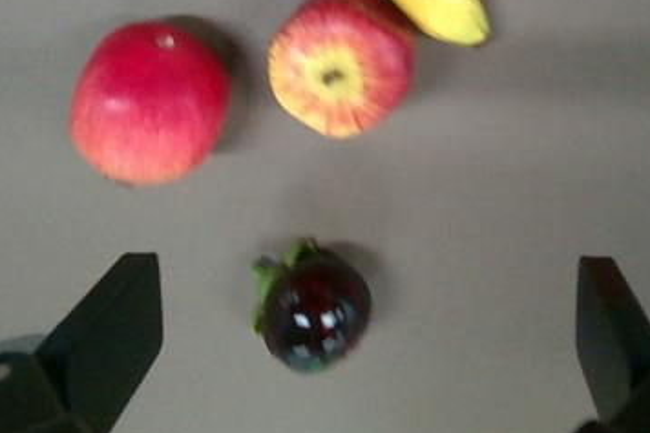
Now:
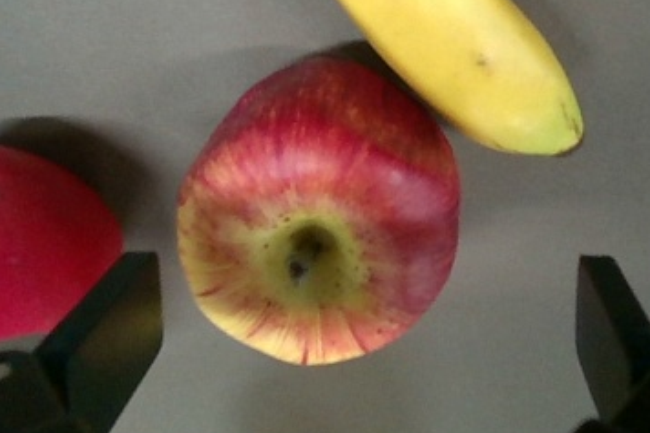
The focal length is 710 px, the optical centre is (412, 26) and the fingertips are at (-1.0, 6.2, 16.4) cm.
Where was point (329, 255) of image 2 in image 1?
[344, 76]
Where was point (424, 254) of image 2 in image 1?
[392, 77]
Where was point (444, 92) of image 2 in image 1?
[409, 1]
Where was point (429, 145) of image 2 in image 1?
[399, 26]
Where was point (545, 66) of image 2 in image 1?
out of view
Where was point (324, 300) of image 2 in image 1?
[340, 97]
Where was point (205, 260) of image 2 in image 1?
[283, 72]
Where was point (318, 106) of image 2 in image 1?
[343, 0]
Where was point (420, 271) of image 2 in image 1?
[390, 86]
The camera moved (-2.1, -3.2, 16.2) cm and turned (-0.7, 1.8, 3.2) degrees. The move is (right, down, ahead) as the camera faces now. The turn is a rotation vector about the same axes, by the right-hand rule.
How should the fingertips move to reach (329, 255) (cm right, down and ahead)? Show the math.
Same point in image 1: (344, 76)
Lens distortion: small
Without the rotation = (344, 76) rotated by (0.7, -1.8, -3.2) degrees = (324, 72)
Parallax in y = 72 − 255 = -183 px
Pixels from centre = 72 − 26 = 46 px
Depth = (focal length × move down − pixels from centre × move ahead) / parallax = (710 × (-3.2) − 46 × 16.2) / (-183) = (-2272 − 745.2) / (-183) = -3017.2 / (-183) = 16.5 cm
Right of the camera = (x − centre x) × depth / focal length = (329 − 412) × 16.5 / 710 = -1.9 cm
Down from the camera = (y − centre y) × depth / focal length = (255 − 26) × 16.5 / 710 = 5.3 cm
Offset = (right, down, depth) − fingertips = (-1.9, 5.3, 16.5) − (-1.0, 6.2, 16.4) = (-0.9, -0.9, 0.1) cm
Between the fingers? yes
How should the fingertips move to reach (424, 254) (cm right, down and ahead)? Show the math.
Same point in image 1: (392, 77)
Lens distortion: small
Without the rotation = (392, 77) rotated by (0.7, -1.8, -3.2) degrees = (372, 70)
Parallax in y = 70 − 254 = -184 px
Pixels from centre = 70 − 26 = 44 px
Depth = (focal length × move down − pixels from centre × move ahead) / parallax = (710 × (-3.2) − 44 × 16.2) / (-184) = (-2272 − 712.8) / (-184) = -2984.8 / (-184) = 16.2 cm
Right of the camera = (x − centre x) × depth / focal length = (424 − 412) × 16.2 / 710 = 0.3 cm
Down from the camera = (y − centre y) × depth / focal length = (254 − 26) × 16.2 / 710 = 5.2 cm
Offset = (right, down, depth) − fingertips = (0.3, 5.2, 16.2) − (-1.0, 6.2, 16.4) = (1.3, -1.0, -0.2) cm
Between the fingers? yes
